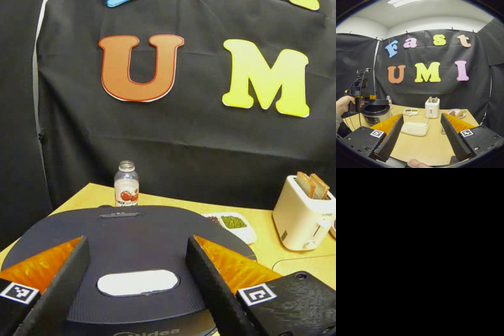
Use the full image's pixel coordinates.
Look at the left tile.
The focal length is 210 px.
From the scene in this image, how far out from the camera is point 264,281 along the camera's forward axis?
0.084 m

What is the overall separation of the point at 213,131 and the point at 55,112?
0.590m

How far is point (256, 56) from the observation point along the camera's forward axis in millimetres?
546

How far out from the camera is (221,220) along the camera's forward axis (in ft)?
1.766

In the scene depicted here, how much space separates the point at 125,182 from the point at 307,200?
438 mm

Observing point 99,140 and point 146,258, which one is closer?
point 146,258

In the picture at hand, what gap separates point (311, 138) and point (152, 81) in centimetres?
59.0

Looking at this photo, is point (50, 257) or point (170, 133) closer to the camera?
point (50, 257)

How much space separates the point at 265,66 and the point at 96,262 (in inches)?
28.64

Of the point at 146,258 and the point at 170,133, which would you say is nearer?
the point at 146,258

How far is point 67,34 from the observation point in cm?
56.0

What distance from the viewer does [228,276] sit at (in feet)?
0.310

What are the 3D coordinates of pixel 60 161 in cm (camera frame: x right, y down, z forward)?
(-43.9, -2.4, 76.3)

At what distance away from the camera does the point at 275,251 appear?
41.4 centimetres

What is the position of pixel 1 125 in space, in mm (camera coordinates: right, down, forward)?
(-602, -170, 551)

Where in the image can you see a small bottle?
(126, 184)

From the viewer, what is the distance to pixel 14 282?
0.215 feet

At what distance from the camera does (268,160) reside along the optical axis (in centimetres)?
63.3
